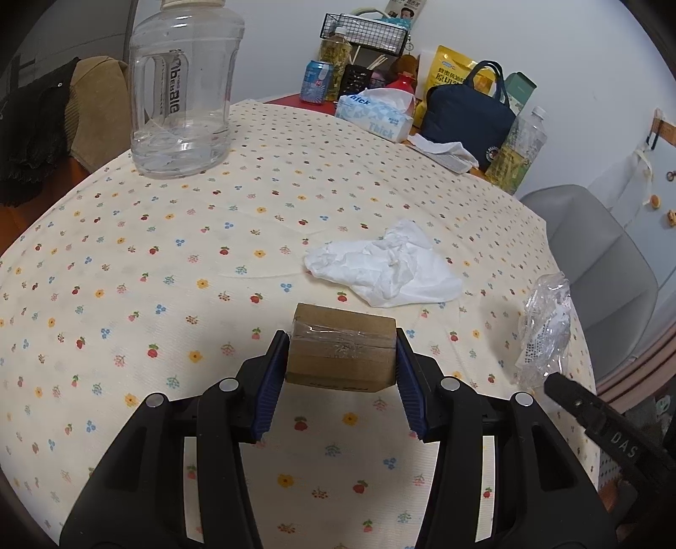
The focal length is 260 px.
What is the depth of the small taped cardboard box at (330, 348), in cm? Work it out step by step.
Actual size ~ 4.4 cm
Edge pixels: (290, 342), (395, 358)
Apparent size = sqrt((395 - 290)**2 + (358 - 342)**2) = 106 px
Distance from the camera = focal length * actual size / apparent size = 260 * 4.4 / 106 = 10.8 cm
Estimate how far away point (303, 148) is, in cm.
32.2
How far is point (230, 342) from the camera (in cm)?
13.3
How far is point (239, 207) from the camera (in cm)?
20.9
